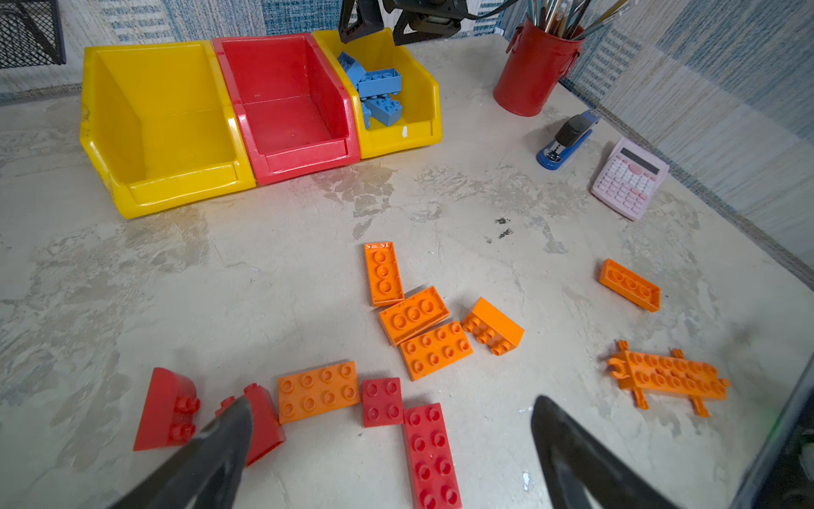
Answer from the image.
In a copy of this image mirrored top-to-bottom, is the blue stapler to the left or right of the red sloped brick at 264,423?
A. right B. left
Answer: A.
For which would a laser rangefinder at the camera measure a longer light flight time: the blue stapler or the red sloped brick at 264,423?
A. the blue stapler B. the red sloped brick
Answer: A.
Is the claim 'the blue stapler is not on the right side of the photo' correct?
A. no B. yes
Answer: A.
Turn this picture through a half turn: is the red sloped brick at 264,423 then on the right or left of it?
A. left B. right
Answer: B.
